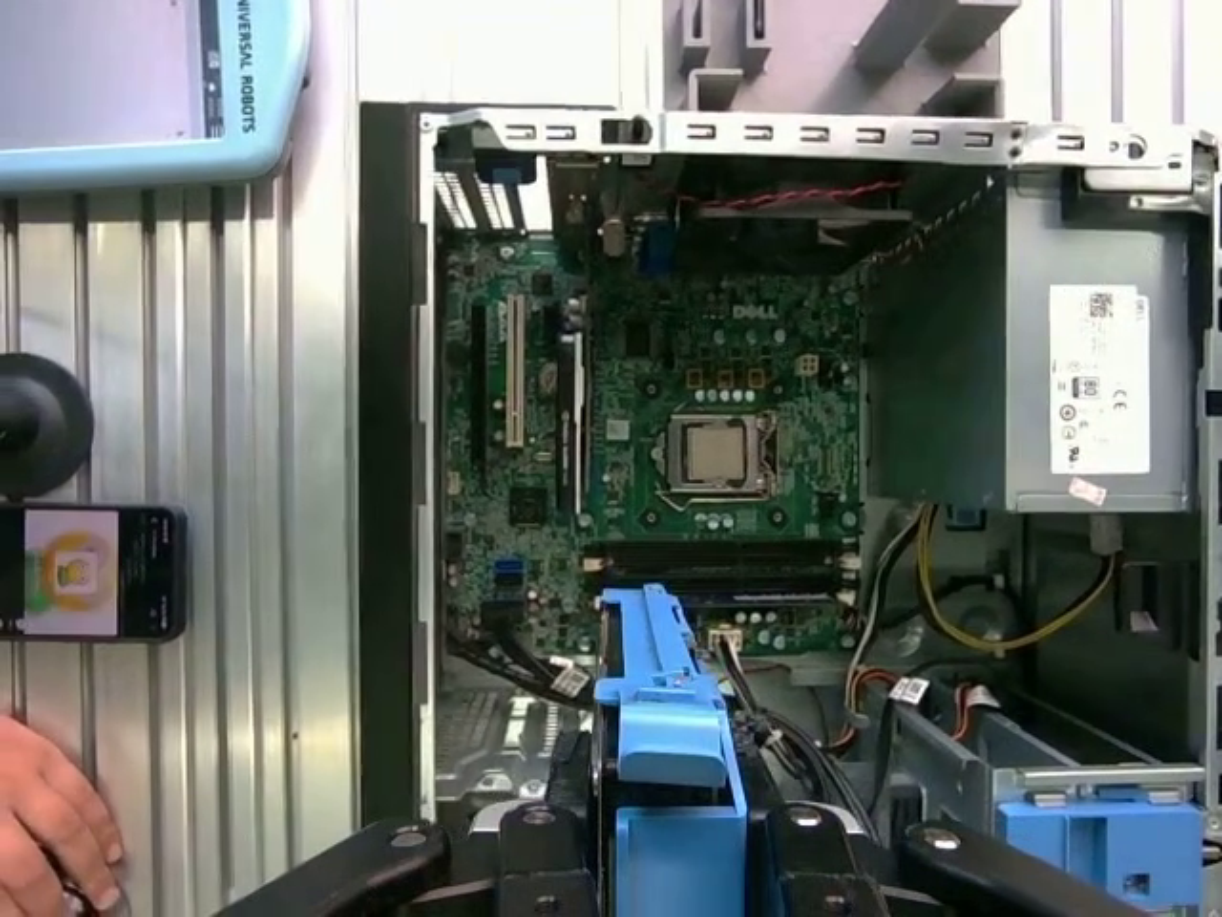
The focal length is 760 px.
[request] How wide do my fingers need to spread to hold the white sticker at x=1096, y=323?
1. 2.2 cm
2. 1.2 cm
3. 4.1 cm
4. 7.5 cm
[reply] 3.
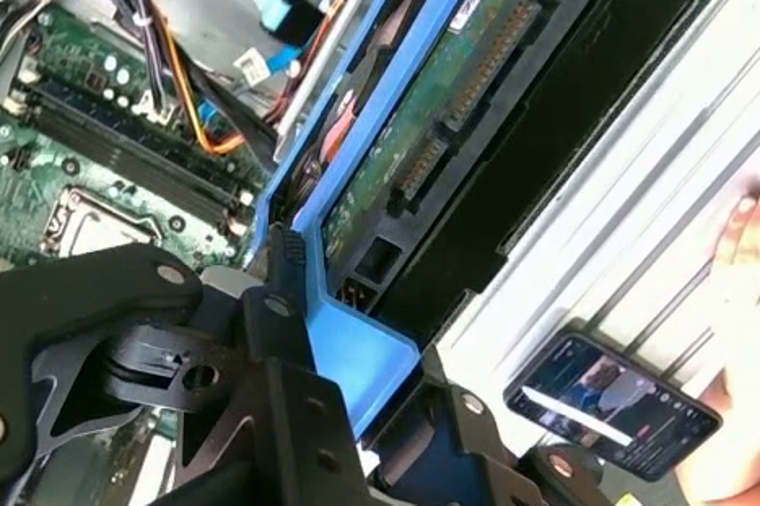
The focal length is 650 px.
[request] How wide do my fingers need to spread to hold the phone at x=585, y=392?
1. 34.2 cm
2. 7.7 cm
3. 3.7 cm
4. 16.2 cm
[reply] 2.
